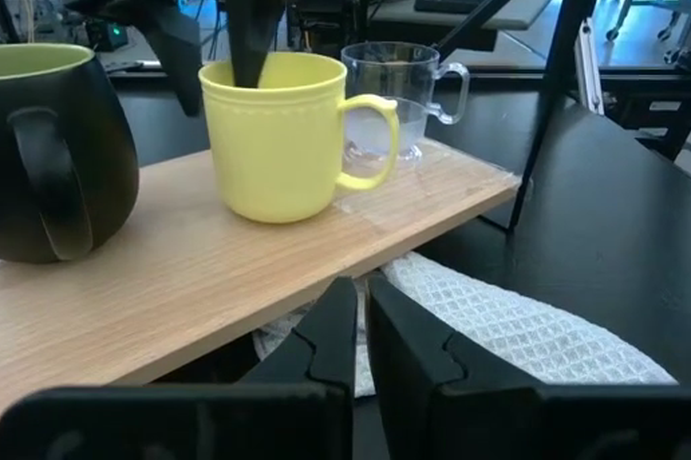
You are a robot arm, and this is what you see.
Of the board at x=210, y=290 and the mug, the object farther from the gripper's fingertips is the mug.
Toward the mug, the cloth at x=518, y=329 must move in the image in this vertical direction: up.
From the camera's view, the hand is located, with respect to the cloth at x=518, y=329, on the left.
